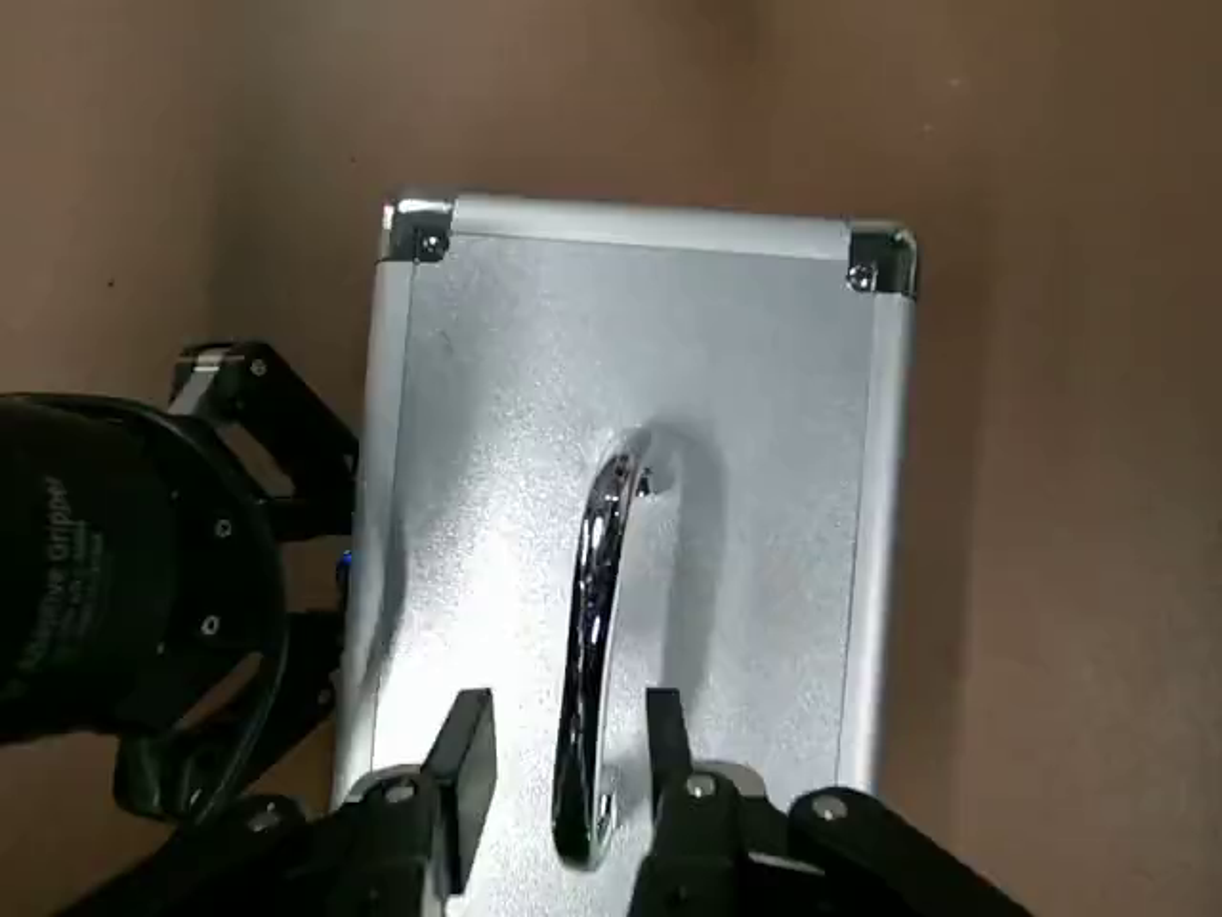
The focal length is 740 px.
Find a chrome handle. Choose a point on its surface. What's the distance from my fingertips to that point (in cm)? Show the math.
Where the fingertips would meet: pixel (573, 720), depth ≈ 15.6 cm
Chrome handle: pixel (602, 575), depth ≈ 16.6 cm
Forward = object depth - fingertip depth = 16.6 - 15.6 = 1.0 cm
Right of the fingertips ≈ 0.6 cm
Down from the fingertips ≈ -2.9 cm
Total distance = √(forward² + right² + down²) = √(1.0² + 0.6² + (-2.9)²) = 3.1 cm
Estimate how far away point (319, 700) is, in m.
0.219
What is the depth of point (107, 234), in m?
0.379
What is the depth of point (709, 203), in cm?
36.8
